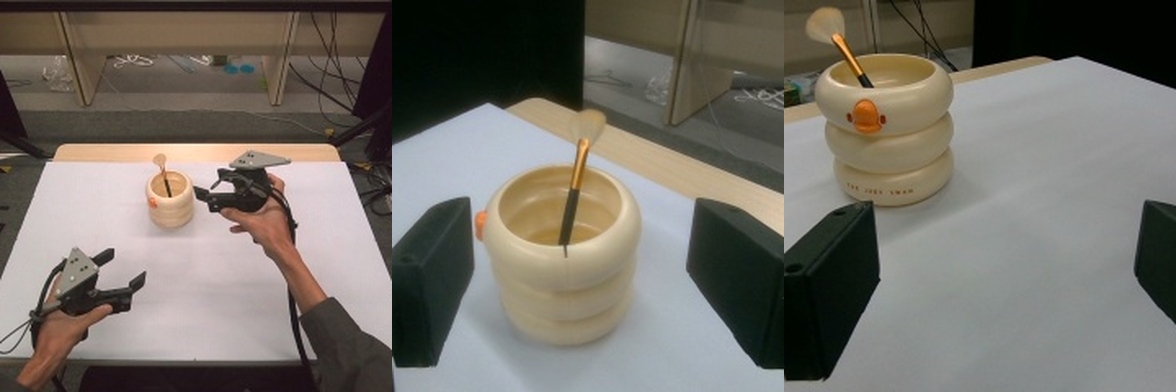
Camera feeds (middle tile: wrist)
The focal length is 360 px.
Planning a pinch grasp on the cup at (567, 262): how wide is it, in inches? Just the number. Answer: 3.5
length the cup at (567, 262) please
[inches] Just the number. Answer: 4.9
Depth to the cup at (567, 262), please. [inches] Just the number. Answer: 7.7
